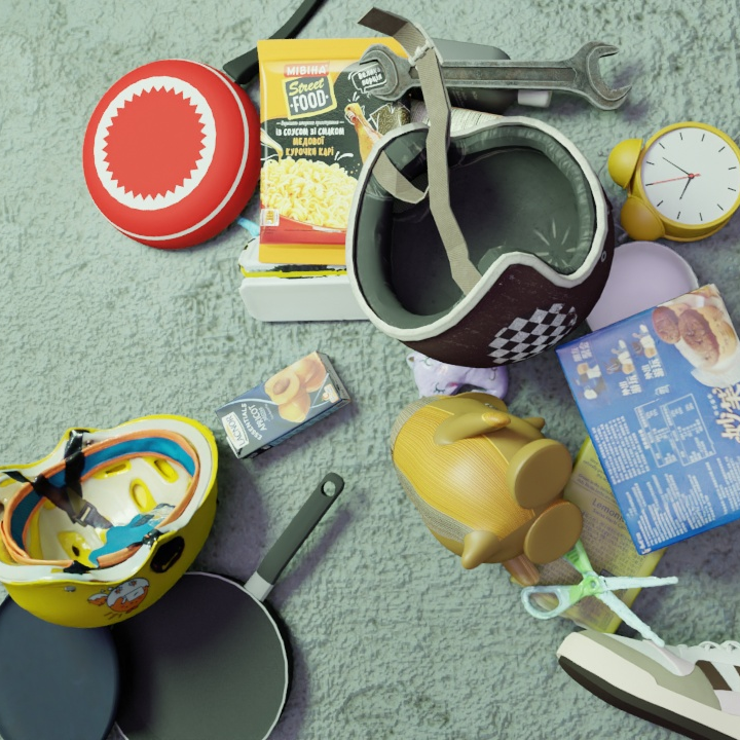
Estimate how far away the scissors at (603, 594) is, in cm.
86.8
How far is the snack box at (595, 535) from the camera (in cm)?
93.5
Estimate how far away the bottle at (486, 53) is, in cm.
96.8
